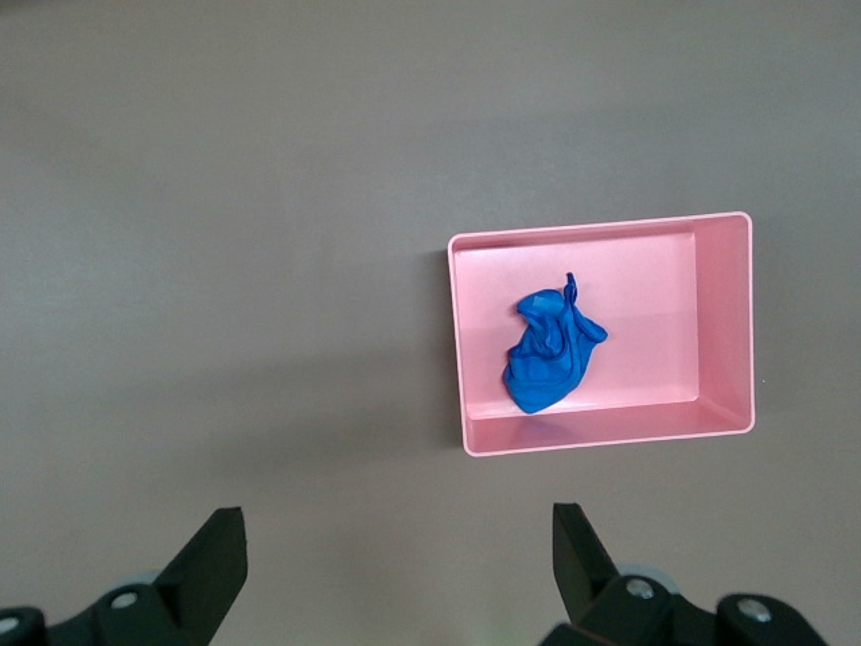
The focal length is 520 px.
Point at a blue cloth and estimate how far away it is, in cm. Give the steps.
Position in the image: (548, 362)
Edge pixels: (522, 300), (572, 388)
Size in pixels = √((572 - 522)² + (388 - 300)²) = 101 px
Real size ≈ 12.4 cm
Distance = focal length · real size / size in pixels = 520 · 12.4 / 101 = 63.8 cm
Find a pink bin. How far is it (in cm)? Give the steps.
Position in the image: (667, 285)
Edge pixels: (457, 346), (750, 323)
Size in pixels = √((750 - 457)² + (346 - 323)²) = 294 px
Real size ≈ 33.0 cm
Distance = focal length · real size / size in pixels = 520 · 33.0 / 294 = 58.4 cm
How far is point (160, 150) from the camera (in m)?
0.62
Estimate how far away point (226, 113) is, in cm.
61.4
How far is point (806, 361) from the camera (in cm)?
65.4
